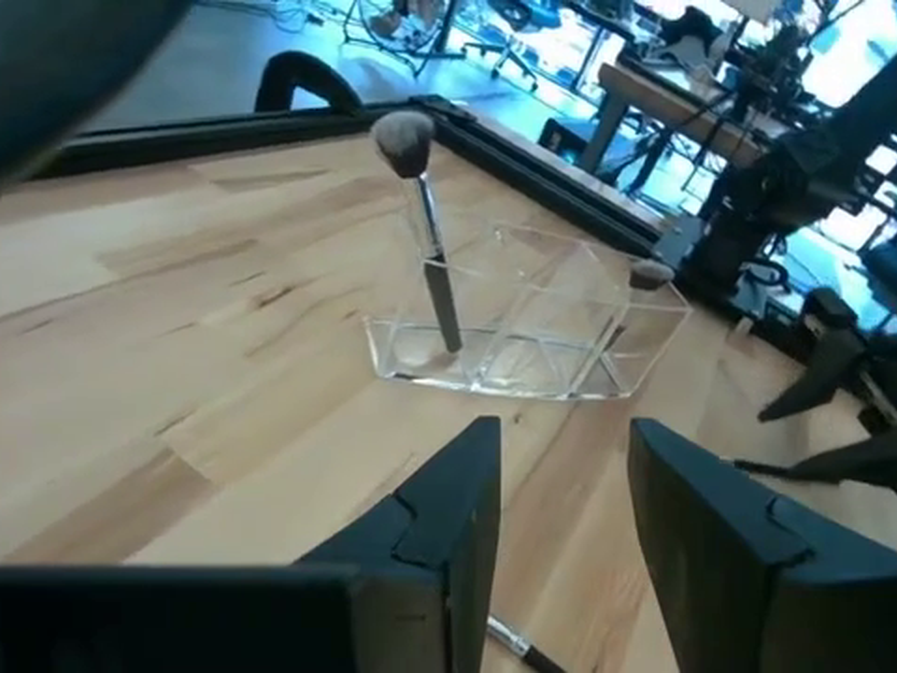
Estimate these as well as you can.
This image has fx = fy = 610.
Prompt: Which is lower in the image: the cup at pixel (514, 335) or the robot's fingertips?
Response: the robot's fingertips

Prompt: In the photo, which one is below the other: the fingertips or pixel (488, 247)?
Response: the fingertips

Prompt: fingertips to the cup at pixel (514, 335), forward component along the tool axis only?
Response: 12.2 in

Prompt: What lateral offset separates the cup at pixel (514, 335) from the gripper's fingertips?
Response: left: 0.4 in

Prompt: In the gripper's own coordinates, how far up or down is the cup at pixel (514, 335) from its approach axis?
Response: down: 3.4 in

